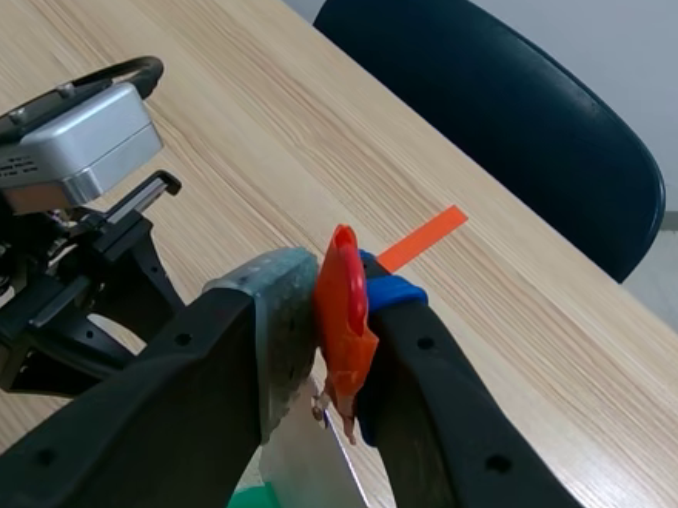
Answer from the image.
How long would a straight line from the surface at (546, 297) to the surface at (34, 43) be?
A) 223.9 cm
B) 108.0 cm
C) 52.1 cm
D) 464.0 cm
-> C) 52.1 cm
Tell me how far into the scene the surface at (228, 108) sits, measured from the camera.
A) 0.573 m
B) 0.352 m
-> A) 0.573 m
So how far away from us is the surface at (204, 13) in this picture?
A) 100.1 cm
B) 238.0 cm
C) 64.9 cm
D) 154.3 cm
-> C) 64.9 cm
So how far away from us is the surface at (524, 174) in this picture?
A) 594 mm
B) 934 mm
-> A) 594 mm
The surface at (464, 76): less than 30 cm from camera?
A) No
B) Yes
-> A) No
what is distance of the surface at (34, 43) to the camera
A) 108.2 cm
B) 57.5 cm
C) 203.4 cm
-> B) 57.5 cm
